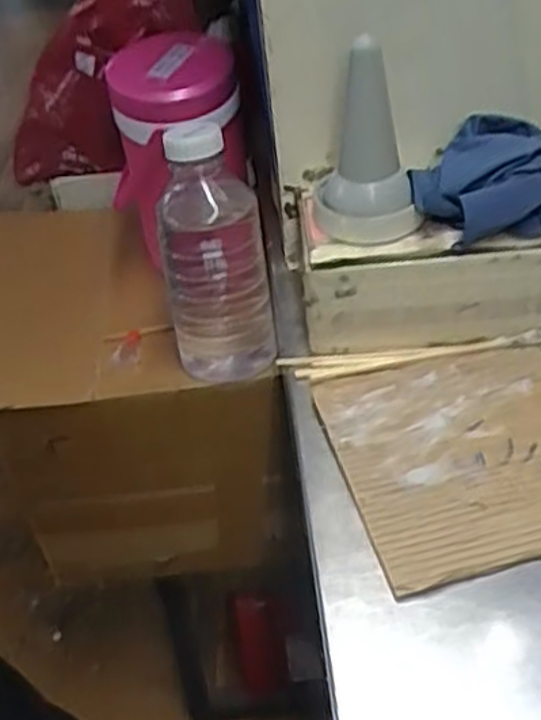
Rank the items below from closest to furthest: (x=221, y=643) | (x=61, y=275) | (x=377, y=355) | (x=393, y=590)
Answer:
(x=393, y=590), (x=377, y=355), (x=61, y=275), (x=221, y=643)

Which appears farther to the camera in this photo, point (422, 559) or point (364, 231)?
point (364, 231)

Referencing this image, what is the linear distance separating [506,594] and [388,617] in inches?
2.72

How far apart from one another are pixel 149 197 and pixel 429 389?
364 millimetres

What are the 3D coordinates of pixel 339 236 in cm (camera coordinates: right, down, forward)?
(5.0, -8.9, 60.8)

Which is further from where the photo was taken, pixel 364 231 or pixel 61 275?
pixel 61 275

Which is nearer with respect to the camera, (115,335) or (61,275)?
(115,335)

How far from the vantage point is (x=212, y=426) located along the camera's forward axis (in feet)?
2.61

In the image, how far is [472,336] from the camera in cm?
64.2

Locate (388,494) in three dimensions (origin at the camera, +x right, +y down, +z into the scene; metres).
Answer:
(0.075, 0.086, 0.539)

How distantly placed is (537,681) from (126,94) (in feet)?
1.91

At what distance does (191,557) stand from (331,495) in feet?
1.42

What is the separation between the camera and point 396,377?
61.9 centimetres

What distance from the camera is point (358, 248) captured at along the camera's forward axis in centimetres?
61.2

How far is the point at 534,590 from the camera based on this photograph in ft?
1.59

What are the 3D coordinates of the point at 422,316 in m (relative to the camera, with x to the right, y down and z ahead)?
(0.114, -0.033, 0.636)

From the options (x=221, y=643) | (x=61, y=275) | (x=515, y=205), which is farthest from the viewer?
(x=221, y=643)

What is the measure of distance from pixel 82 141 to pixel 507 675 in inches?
29.64

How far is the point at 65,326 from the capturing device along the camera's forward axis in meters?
0.88

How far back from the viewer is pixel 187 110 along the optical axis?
743 mm

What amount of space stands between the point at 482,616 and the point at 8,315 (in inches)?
23.77

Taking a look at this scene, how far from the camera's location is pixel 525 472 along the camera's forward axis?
0.54 metres

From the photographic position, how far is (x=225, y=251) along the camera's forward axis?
700mm
